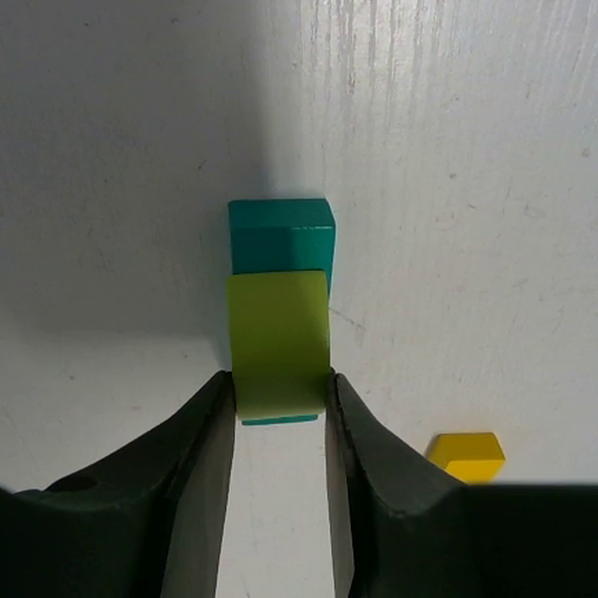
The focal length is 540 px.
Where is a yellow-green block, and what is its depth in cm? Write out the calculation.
Position in the image: (278, 311)
Opposite edges: (275, 272), (283, 415)
Size in the image = √((283 − 275)² + (415 − 272)²) = 143 px
True size ≈ 3.8 cm
Distance = focal length × true size ÷ size in the image = 540 × 3.8 ÷ 143 = 14.3 cm
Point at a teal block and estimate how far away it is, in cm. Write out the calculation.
Position in the image: (278, 235)
Opposite edges: (231, 244), (334, 244)
Size in the image = 334 − 231 = 103 px
True size ≈ 2.5 cm
Distance = focal length × true size ÷ size in the image = 540 × 2.5 ÷ 103 = 13.1 cm
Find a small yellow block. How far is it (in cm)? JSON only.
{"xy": [471, 456], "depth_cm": 21.2}
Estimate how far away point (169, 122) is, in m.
0.12
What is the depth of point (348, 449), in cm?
9.1
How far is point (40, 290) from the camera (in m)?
0.14
